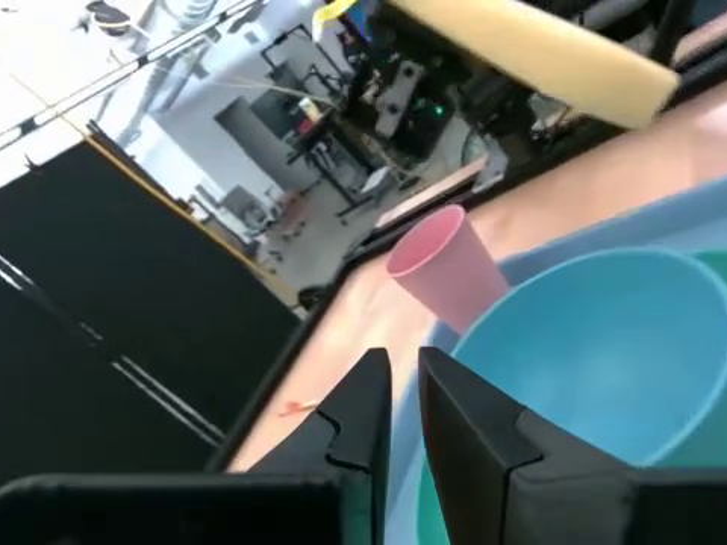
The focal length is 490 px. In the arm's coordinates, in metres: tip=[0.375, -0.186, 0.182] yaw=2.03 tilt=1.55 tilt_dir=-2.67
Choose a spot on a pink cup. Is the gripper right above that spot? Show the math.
Pink cup: at (441, 265)
Spot straight below the gripper: below the image
Error right in the image: about 0.002 m
Error up in the image: about 0.266 m
Image right, in the arm's axes = (cos(yaw), sin(yaw)) = (cos(2.03), sin(2.03)) = (-0.443, 0.896)
Image up, in the arm's axes = (-sin(yaw), cos(yaw)) = (-0.896, -0.443)
Move = error right * image right + error up * image up = 0.002 * (-0.443, 0.896) + 0.266 * (-0.896, -0.443) = (-0.239, -0.116) m
Target = tip + move = (0.375, -0.186) + (-0.239, -0.116) = (0.136, -0.302) m
Distance to move = sqrt((-0.239)^2 + (-0.116)^2) = 0.266 m
Lined up (within 0.02 m)? 0.266 >= 0.02, so no
